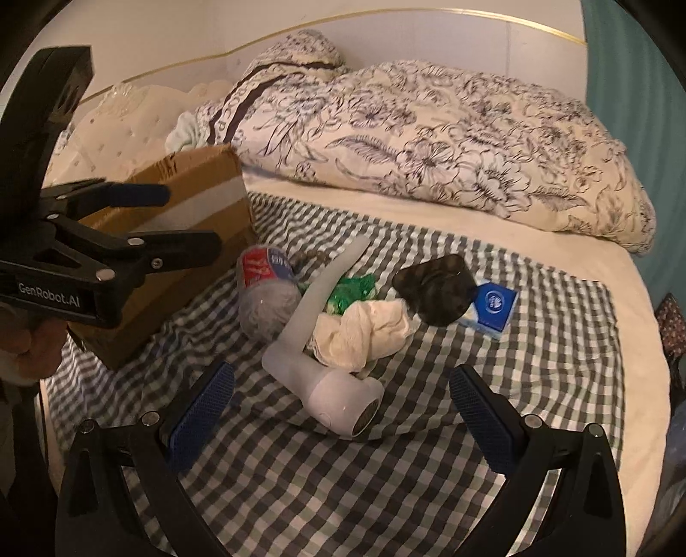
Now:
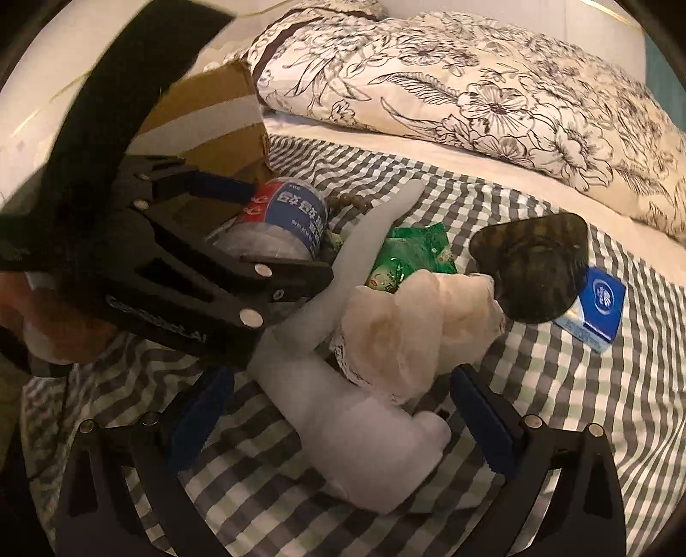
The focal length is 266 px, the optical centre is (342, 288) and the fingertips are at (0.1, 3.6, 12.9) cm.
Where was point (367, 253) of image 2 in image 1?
[327, 293]
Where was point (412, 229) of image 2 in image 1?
[352, 278]
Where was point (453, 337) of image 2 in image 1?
[378, 338]
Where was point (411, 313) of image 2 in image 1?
[351, 326]
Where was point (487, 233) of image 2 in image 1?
[410, 270]
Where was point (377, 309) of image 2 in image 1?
[332, 325]
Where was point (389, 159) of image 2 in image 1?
[343, 214]
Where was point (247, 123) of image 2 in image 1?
[237, 198]
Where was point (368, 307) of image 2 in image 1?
[327, 324]
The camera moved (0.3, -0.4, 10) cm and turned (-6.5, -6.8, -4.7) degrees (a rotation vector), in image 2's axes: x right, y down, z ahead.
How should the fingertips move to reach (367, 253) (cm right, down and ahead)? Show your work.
Same point in image 1: (327, 293)
Lens distortion: small
Corrected for the turn = (327, 293) rotated by (6.5, 6.8, 4.7) degrees = (359, 263)
Disparity in y = 263 − 253 = 10 px
Pixels from centre = 263 − 288 = -25 px
Depth = (focal length × move down − pixels from centre × move ahead) / disparity = (266 × (-0.4) − (-25) × 10) / 10 = (-106.4 − (-250)) / 10 = 143.6 / 10 = 14.4 cm
Right of the camera = (x − centre x) × depth / focal length = (367 − 342) × 14.4 / 266 = 1.4 cm
Down from the camera = (y − centre y) × depth / focal length = (253 − 288) × 14.4 / 266 = -1.9 cm
Offset = (right, down, depth) − fingertips = (1.4, -1.9, 14.4) − (0.1, 3.6, 12.9) = (1.3, -5.5, 1.5) cm
If I closed now, would that point be between the fingertips? no
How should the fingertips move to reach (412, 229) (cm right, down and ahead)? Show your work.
Same point in image 1: (352, 278)
Lens distortion: too large to triangulate
Depth by eye ≈ 18.3 cm
Right of the camera ≈ 5.0 cm
Down from the camera ≈ -4.2 cm
Offset = (right, down, depth) − fingertips = (5.0, -4.2, 18.3) − (0.1, 3.6, 12.9) = (4.9, -7.8, 5.4) cm
If I closed now, would that point be between the fingertips? no
